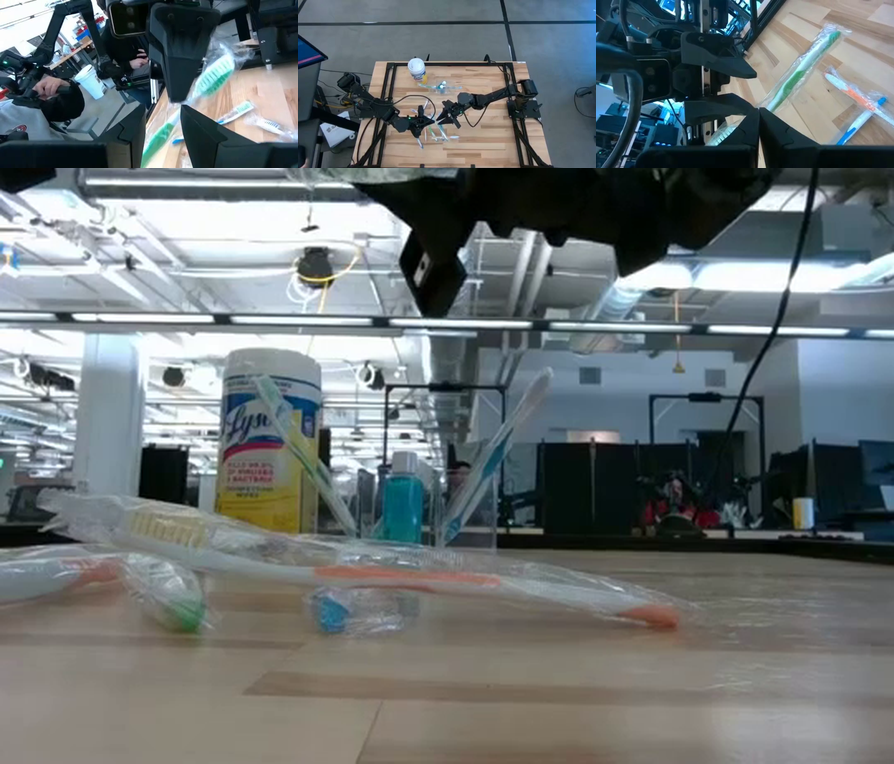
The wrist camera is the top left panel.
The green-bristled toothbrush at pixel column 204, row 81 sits 1.5 inches from the gripper's fingertips.
